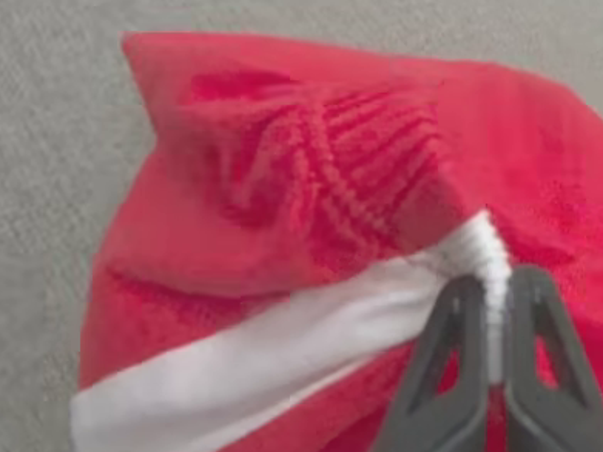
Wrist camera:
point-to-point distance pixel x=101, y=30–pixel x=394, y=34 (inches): 3.7
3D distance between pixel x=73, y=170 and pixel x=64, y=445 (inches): 2.9
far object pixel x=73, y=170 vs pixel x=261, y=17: pixel x=261, y=17
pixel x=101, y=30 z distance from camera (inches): 9.8
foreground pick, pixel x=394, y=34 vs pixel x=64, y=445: pixel x=64, y=445
